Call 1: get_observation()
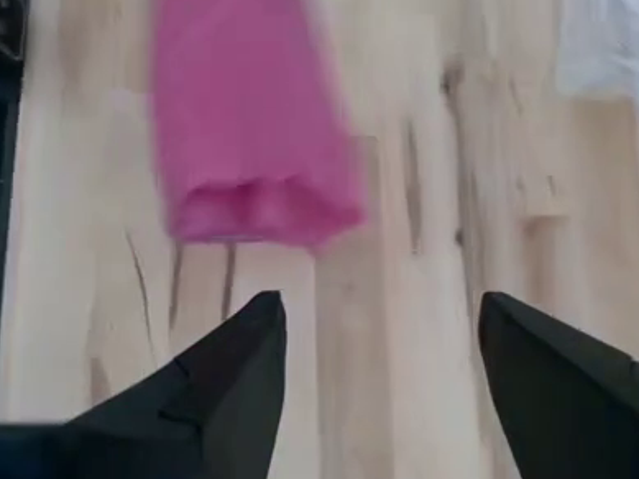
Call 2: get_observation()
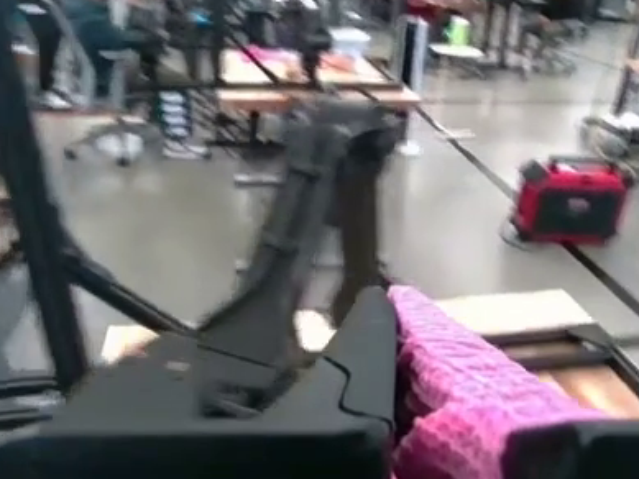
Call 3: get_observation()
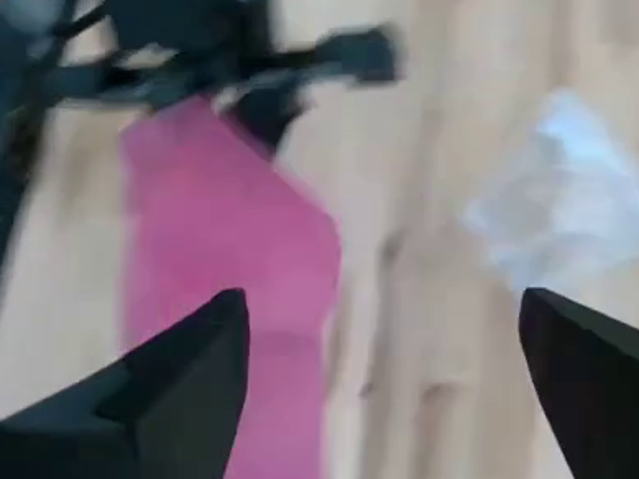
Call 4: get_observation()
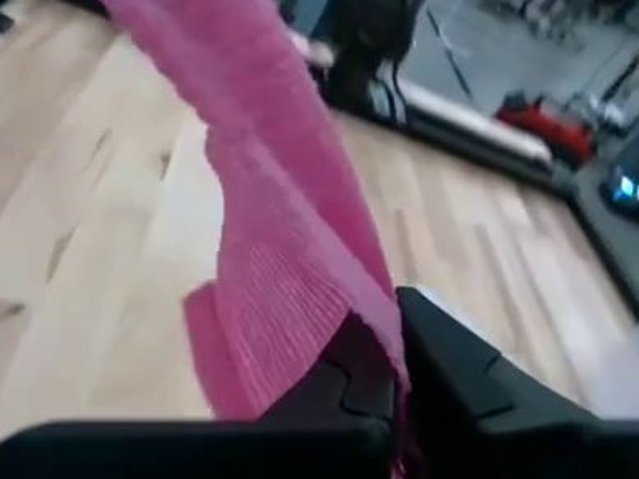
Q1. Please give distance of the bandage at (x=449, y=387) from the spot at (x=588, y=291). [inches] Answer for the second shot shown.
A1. The distance is about 106.1 inches.

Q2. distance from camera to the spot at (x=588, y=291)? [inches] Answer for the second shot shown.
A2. The depth is 96.2 inches.

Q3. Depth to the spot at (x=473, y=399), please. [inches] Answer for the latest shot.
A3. The depth is 2.5 inches.

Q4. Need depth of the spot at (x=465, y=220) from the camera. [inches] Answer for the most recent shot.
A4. I'd say 23.5 inches.

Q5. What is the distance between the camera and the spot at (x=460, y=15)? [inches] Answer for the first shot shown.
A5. Roughly 14.4 inches.

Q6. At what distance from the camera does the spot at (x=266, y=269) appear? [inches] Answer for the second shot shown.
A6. That's 14.5 inches.

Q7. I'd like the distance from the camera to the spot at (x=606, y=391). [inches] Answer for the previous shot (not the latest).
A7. The depth is 3.0 inches.

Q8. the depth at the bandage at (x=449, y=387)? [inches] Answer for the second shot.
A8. Roughly 2.6 inches from the viewpoint.

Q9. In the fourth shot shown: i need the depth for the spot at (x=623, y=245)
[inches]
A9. 113.7 inches or so.

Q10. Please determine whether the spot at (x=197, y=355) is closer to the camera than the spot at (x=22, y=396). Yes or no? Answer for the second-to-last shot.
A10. yes

